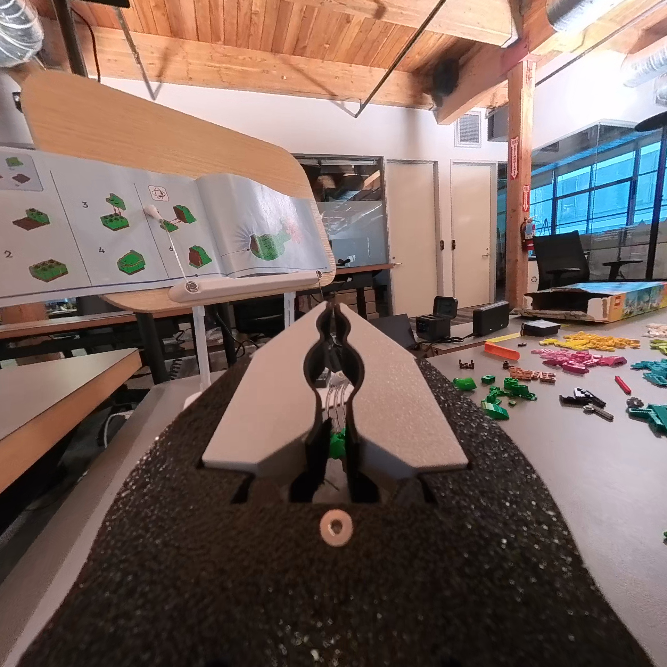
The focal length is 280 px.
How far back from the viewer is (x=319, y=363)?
0.10 m

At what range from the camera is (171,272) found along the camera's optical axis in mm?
284

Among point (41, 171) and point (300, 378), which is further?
point (41, 171)

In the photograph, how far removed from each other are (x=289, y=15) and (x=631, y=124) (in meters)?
4.63

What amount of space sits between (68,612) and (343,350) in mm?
84

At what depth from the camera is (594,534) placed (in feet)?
0.54

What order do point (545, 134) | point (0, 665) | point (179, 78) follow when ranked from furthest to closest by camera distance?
point (545, 134) → point (179, 78) → point (0, 665)

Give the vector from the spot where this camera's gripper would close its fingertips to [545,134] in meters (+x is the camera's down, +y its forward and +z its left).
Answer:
(-2.838, 3.870, -3.053)

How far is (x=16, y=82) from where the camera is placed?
2601 mm

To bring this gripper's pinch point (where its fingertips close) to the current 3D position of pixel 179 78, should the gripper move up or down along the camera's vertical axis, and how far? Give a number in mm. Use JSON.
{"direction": "up", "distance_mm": 2729}

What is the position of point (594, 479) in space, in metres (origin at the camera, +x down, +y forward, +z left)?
(0.106, 0.203, -0.189)

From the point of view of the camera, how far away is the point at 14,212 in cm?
21.7

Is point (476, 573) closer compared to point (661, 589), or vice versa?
point (476, 573)

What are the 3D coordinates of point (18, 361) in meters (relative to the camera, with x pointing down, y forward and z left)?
(0.190, 1.926, 2.165)

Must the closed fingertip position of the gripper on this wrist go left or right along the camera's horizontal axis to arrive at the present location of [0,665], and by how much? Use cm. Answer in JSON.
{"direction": "left", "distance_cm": 15.7}

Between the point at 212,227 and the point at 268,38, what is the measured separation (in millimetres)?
4196

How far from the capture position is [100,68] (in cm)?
278.6

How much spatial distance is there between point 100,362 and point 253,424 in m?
0.46

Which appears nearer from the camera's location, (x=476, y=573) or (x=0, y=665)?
(x=476, y=573)

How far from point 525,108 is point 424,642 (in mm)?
4557

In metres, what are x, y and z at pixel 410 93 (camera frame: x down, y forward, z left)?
(-3.362, 3.928, -1.075)

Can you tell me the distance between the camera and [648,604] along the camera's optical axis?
12.9 cm

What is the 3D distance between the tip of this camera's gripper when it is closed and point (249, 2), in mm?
4083

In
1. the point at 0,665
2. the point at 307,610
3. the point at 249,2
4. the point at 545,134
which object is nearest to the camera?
the point at 307,610

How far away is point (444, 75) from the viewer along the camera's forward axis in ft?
12.15

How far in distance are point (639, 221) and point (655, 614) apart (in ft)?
21.70

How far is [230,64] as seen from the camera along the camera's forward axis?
3.15 metres
